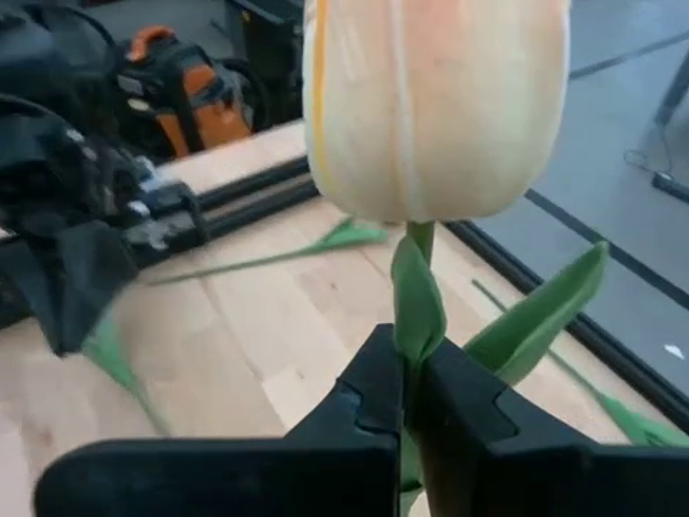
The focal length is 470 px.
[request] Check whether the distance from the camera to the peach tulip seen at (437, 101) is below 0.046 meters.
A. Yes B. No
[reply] B
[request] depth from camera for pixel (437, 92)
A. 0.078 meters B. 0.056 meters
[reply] A
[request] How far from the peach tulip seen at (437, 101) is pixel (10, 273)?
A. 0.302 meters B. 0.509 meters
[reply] A
